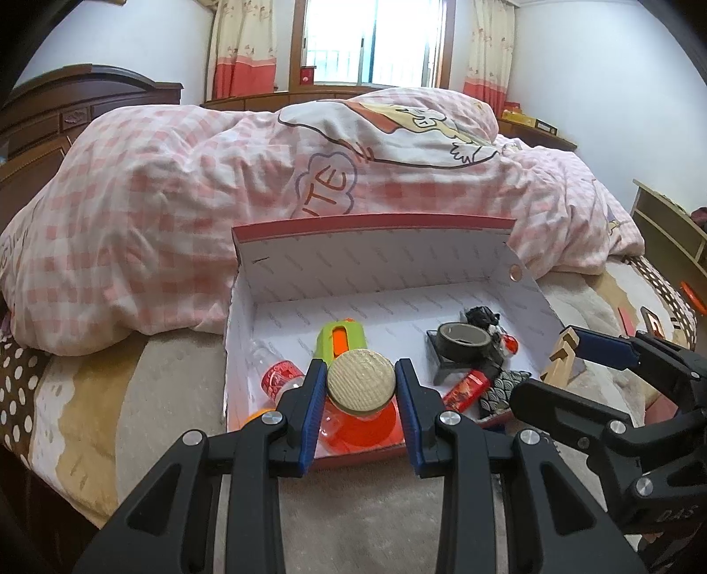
What depth would a depth sensor at the camera report for the green toy near x=340, y=338?
(A) 115 mm
(B) 210 mm
(C) 34 mm
(D) 63 mm
=> (B) 210 mm
which is nearer, the round gold lid near x=361, y=382 or the open cardboard box near x=376, y=265
(A) the round gold lid
(B) the open cardboard box
=> (A) the round gold lid
So how far is the open cardboard box near x=376, y=265 from the bed near x=155, y=398?
(A) 248 mm
(B) 57 mm
(C) 119 mm
(D) 518 mm
=> (A) 248 mm
Need depth of the bed near x=155, y=398 from the camera.
(A) 301 mm
(B) 180 mm
=> (B) 180 mm
Estimate how far from the lens the surface at x=461, y=303 is.
(A) 72 mm
(B) 280 mm
(C) 142 mm
=> (B) 280 mm
Looking at this photo, is the surface at x=248, y=152 or the rumpled pink checked quilt near x=177, y=198 farther from where the picture was taken?
(A) the surface at x=248, y=152
(B) the rumpled pink checked quilt near x=177, y=198
=> (A) the surface at x=248, y=152
The green toy near x=340, y=338 from the rumpled pink checked quilt near x=177, y=198, distance?
(A) 84 mm
(B) 127 mm
(C) 193 mm
=> (C) 193 mm
Work out how far the tape roll near x=464, y=342 is from the camera's viewpoint.
(A) 204 mm
(B) 412 mm
=> (A) 204 mm
